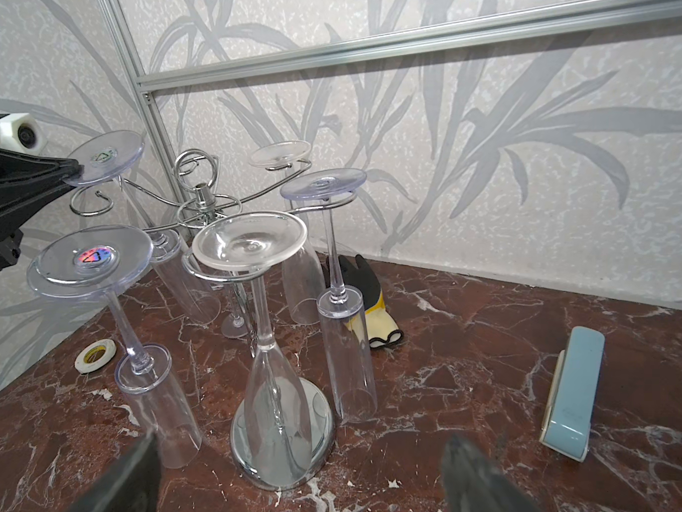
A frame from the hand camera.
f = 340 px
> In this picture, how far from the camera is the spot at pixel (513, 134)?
57.5 cm.
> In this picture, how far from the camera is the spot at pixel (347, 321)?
32.1 cm.
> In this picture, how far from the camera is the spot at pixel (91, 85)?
69.2 cm.
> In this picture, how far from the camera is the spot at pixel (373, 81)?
60.5 cm.
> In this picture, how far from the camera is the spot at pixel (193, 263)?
18.9 cm.
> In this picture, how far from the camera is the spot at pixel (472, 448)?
8.7 cm.
